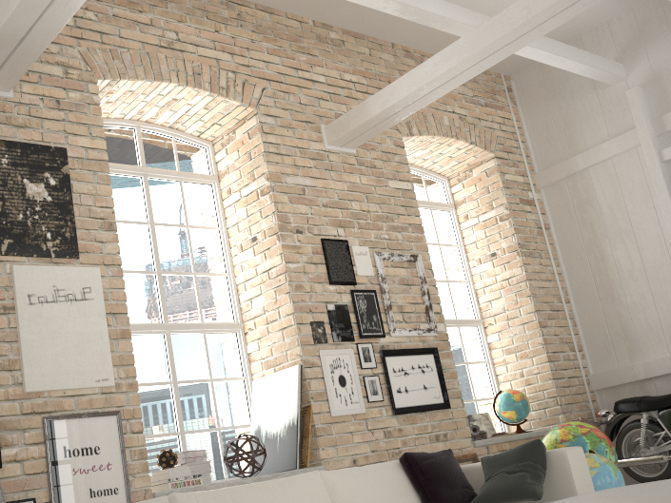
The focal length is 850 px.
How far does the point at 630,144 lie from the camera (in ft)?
28.6

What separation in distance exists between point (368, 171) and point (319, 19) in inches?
58.8

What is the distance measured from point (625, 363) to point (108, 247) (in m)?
5.54

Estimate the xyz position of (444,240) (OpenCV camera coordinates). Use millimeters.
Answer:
(1156, -121, 9208)

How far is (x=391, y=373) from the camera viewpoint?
697 cm

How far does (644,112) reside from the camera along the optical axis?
8549 mm

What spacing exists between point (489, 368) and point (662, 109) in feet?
10.1

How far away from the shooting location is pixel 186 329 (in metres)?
6.54

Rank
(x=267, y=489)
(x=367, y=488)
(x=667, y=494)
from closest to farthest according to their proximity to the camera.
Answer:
(x=667, y=494) < (x=267, y=489) < (x=367, y=488)

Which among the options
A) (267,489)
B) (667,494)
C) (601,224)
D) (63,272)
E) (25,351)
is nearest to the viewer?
(667,494)

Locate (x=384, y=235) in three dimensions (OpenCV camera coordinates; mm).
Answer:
(428, -141, 7482)

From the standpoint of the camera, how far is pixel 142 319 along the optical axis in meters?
6.36

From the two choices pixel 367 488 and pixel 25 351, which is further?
pixel 25 351

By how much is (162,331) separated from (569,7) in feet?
12.2

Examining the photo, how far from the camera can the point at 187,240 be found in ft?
22.6

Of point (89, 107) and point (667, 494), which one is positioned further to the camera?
point (89, 107)

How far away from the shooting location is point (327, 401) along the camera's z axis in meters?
6.42

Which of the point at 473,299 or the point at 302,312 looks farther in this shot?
the point at 473,299

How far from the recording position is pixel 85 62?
5.92m

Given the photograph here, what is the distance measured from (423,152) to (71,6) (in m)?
4.87

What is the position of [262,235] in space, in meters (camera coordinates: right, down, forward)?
(-0.59, -0.13, 6.80)

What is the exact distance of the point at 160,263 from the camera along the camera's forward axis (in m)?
6.63

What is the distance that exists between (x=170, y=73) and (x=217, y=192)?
120cm
